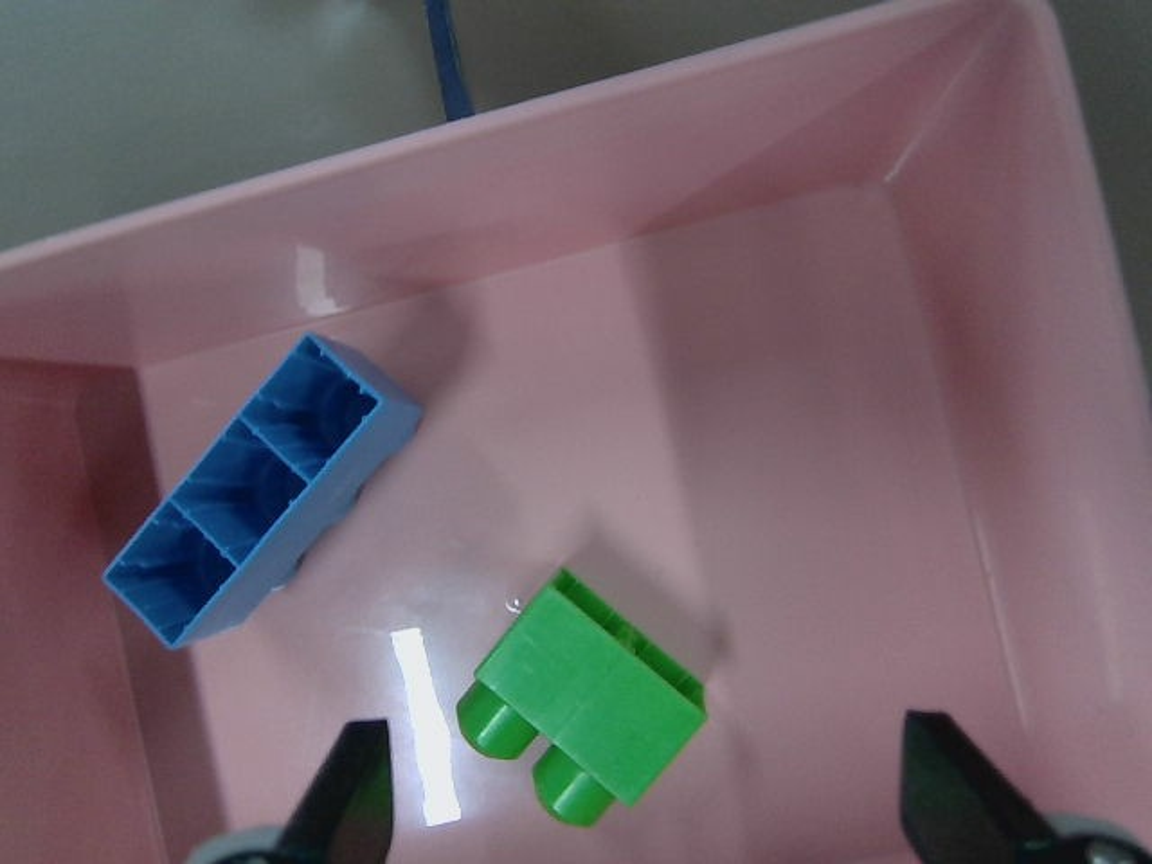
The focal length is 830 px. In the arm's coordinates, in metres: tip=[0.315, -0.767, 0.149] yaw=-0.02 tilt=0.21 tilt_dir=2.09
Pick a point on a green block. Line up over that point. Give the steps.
Green block: at (589, 701)
Spot straight below the gripper: (658, 631)
Gap right in the image ≈ -0.021 m
Gap up in the image ≈ -0.016 m
Image right, in the arm's axes = (cos(yaw), sin(yaw)) = (cos(-0.02), sin(-0.02)) = (1.000, -0.020)
Image up, in the arm's axes = (-sin(yaw), cos(yaw)) = (0.020, 1.000)
Move = gap right × image right + gap up × image up = -0.021 × (1.000, -0.020) + (-0.016) × (0.020, 1.000) = (-0.021, -0.016) m
New position = tip + move = (0.315, -0.767) + (-0.021, -0.016) = (0.294, -0.783) m
Distance to move = √((-0.021)² + (-0.016)²) = 0.026 m
Lined up to begin with (within 0.02 m)? 0.026 ≥ 0.02, so no
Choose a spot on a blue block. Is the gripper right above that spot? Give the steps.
Blue block: at (263, 488)
Spot straight below the gripper: (658, 631)
Gap right in the image ≈ -0.130 m
Gap up in the image ≈ 0.051 m
Image right, in the arm's axes = (cos(yaw), sin(yaw)) = (cos(-0.02), sin(-0.02)) = (1.000, -0.020)
Image up, in the arm's axes = (-sin(yaw), cos(yaw)) = (0.020, 1.000)
Move = gap right × image right + gap up × image up = -0.130 × (1.000, -0.020) + 0.051 × (0.020, 1.000) = (-0.129, 0.054) m
New position = tip + move = (0.315, -0.767) + (-0.129, 0.054) = (0.186, -0.713) m
Distance to move = √((-0.129)² + 0.054²) = 0.140 m
Lined up (within 0.02 m)? 0.140 ≥ 0.02, so no
